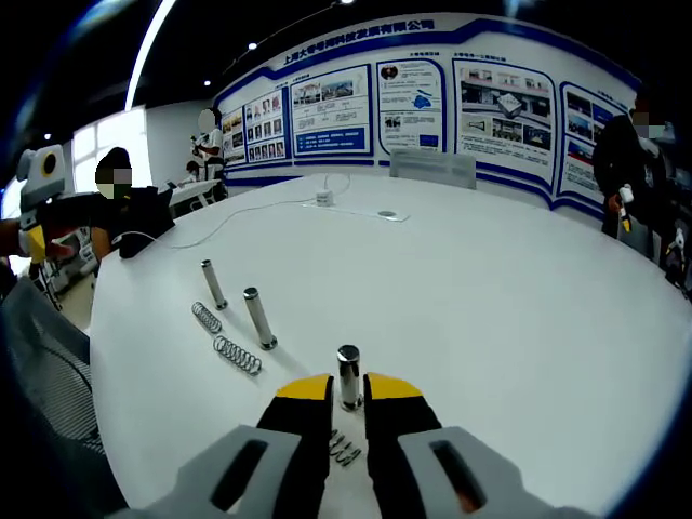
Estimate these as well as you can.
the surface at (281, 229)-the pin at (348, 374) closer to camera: the pin at (348, 374)
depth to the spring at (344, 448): 10.7 centimetres
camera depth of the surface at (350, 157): 232.8 centimetres
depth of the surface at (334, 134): 228.7 centimetres
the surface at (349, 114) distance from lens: 206.3 centimetres
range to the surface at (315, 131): 238.8 centimetres
